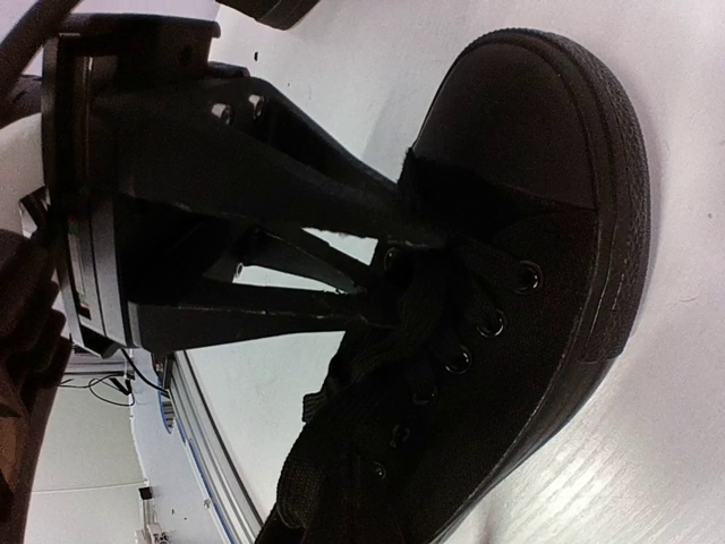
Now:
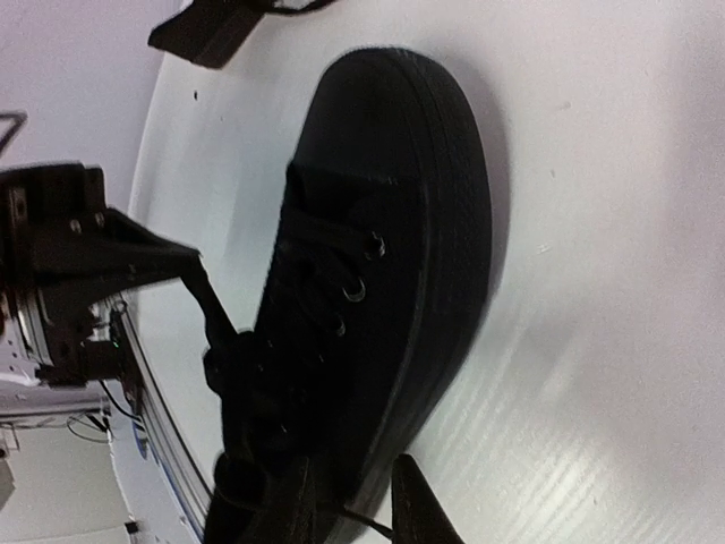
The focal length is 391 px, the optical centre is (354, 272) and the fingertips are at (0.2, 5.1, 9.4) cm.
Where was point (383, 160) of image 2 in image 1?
[552, 176]
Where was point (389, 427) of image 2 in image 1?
[494, 477]
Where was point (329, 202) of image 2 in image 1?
[472, 213]
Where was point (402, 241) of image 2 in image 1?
[560, 278]
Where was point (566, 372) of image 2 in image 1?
[707, 432]
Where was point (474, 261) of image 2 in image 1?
[628, 310]
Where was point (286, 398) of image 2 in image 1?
[384, 437]
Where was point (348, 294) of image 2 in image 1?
[481, 328]
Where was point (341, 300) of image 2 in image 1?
[471, 334]
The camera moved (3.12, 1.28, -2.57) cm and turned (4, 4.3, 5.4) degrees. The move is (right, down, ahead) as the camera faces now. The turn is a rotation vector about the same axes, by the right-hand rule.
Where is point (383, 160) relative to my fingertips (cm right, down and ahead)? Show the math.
In image 1: (552, 176)
Lens distortion: too large to triangulate
Estimated depth ≈ 11.6 cm
Right of the camera = (x - centre x) · depth / focal length = (383 - 354) · 11.6 / 391 = 0.9 cm
Down from the camera = (y - centre y) · depth / focal length = (160 - 272) · 11.6 / 391 = -3.3 cm
Offset = (right, down, depth) - fingertips = (0.9, -3.3, 11.6) - (0.2, 5.1, 9.4) = (0.7, -8.4, 2.2) cm
Between the fingers? no
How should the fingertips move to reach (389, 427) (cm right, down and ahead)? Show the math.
In image 1: (494, 477)
Lens distortion: too large to triangulate
Estimated depth ≈ 13.3 cm
Right of the camera ≈ 1.3 cm
Down from the camera ≈ 5.6 cm
Offset = (right, down, depth) - fingertips = (1.3, 5.6, 13.3) - (0.2, 5.1, 9.4) = (1.1, 0.5, 3.9) cm
Between the fingers? no
